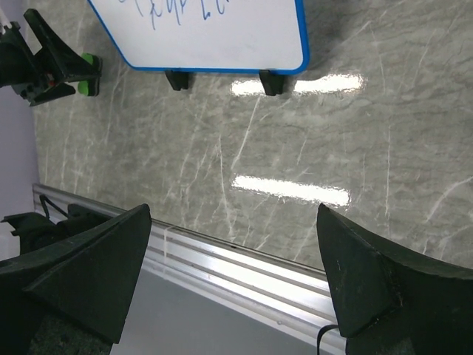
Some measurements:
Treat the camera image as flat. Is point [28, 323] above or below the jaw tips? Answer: Below
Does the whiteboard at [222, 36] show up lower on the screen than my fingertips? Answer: No
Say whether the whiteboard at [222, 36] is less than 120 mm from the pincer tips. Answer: No
